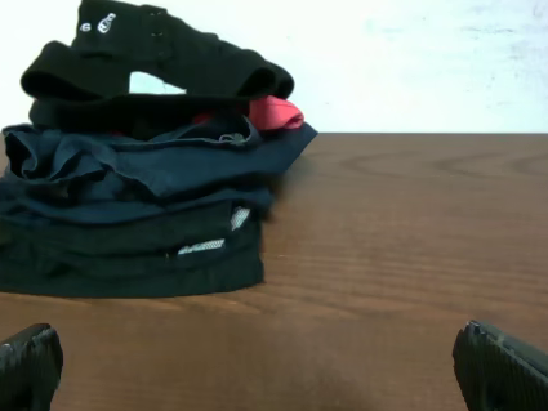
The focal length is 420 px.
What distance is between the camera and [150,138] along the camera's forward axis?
0.35m

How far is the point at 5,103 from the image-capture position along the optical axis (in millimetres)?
608

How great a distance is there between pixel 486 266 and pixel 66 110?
37.1 centimetres

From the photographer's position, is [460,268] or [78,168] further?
[460,268]

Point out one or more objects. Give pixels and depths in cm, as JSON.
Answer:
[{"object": "white wall", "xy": [463, 41], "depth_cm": 53.2}]

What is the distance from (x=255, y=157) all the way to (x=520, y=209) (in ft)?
0.93

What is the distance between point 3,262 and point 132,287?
116mm

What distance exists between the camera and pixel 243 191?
1.231 ft

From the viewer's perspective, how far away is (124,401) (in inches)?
10.37

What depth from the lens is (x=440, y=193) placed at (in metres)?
0.47

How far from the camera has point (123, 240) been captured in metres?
0.35

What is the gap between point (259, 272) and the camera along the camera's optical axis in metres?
0.35

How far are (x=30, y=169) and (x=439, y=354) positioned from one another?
0.32m

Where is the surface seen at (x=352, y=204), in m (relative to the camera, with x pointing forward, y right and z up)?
(0.450, 0.083, 0.002)

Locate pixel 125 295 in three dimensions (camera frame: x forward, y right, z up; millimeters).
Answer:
(336, -120, -73)

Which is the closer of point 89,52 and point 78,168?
point 78,168

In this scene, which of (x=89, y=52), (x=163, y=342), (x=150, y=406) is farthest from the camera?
(x=89, y=52)

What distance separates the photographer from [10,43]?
559 mm
